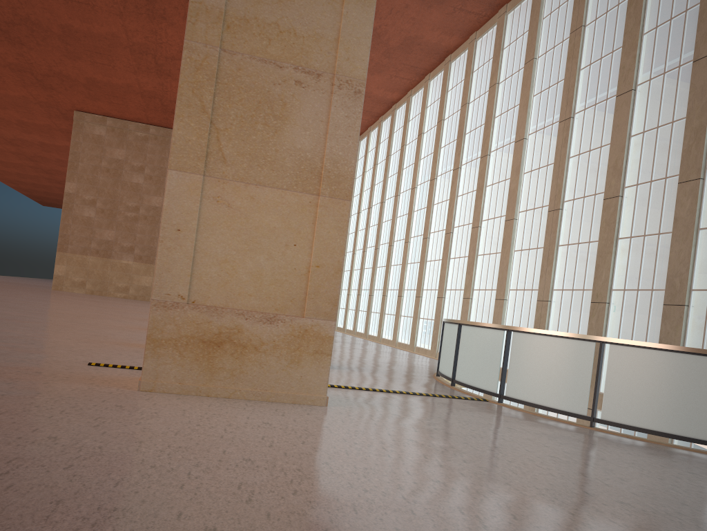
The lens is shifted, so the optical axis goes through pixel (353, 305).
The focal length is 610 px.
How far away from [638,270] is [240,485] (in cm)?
1678

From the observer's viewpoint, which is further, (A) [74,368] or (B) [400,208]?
(B) [400,208]

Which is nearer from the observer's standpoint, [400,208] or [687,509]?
[687,509]

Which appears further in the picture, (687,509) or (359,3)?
(359,3)

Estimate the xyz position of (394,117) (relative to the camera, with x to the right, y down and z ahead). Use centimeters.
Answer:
(306, -1396, 4550)

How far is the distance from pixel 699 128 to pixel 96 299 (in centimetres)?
4265

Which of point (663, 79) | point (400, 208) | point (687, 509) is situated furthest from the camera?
point (400, 208)

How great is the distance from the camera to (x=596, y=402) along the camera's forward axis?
38.5ft

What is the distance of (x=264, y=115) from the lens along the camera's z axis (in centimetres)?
1005

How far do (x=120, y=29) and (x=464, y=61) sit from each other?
70.8ft

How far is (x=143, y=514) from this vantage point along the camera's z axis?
4494mm

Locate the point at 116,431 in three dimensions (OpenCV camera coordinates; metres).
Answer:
(-2.65, 1.41, 6.84)

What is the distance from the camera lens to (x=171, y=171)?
9.66m

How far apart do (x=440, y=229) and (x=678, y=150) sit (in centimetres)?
1725

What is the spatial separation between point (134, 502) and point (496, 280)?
24.3m

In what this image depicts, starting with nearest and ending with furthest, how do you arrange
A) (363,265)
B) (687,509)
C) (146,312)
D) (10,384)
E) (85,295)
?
(687,509), (10,384), (146,312), (363,265), (85,295)

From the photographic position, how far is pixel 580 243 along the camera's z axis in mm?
21799

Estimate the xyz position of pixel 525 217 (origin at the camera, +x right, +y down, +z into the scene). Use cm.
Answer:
(723, -371, 2576)

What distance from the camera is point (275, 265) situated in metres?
10.2

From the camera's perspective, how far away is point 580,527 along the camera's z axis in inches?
216

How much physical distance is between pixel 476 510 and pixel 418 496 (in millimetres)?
553

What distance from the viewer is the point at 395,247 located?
41776 mm

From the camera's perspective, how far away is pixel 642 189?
1912 cm
